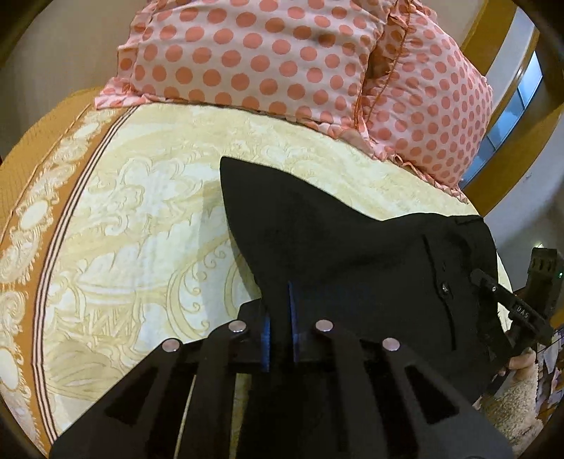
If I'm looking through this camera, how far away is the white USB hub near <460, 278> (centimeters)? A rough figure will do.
No white USB hub in view, so I can't say.
